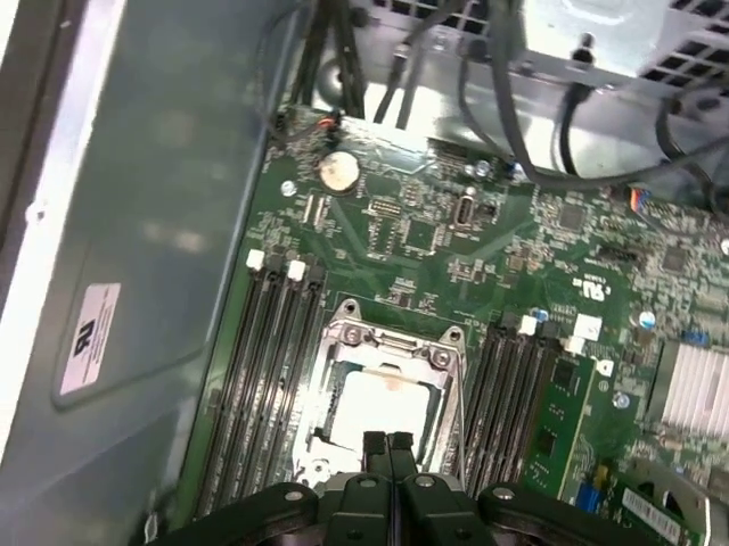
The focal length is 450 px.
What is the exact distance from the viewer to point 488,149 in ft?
0.802

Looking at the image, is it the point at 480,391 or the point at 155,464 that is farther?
the point at 480,391

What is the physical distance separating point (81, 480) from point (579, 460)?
0.732ft

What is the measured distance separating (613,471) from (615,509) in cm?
2.5

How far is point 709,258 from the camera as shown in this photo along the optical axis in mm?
234

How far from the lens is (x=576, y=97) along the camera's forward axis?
24.2cm

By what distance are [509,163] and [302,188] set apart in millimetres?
108

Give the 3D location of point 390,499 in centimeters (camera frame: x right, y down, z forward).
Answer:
(0.7, 5.3, 10.7)

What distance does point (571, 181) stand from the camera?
0.227m

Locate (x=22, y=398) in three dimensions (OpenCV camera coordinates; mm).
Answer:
(-67, 24, 88)

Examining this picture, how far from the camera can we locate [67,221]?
8.6 cm

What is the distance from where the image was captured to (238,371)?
231 millimetres

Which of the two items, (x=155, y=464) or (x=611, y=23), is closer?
(x=611, y=23)

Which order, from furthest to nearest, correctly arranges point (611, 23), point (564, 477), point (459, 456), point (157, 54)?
1. point (459, 456)
2. point (564, 477)
3. point (611, 23)
4. point (157, 54)

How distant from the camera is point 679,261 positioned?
0.234 m

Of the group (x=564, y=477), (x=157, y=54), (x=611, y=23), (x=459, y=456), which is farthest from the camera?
(x=459, y=456)

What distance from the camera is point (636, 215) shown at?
234mm

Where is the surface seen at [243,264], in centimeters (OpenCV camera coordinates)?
(-6.1, -0.7, 23.2)

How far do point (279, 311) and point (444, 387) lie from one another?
9.2 centimetres

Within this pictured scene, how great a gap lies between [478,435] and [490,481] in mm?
25

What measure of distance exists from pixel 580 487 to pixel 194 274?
0.219 meters

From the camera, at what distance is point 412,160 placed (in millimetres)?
234
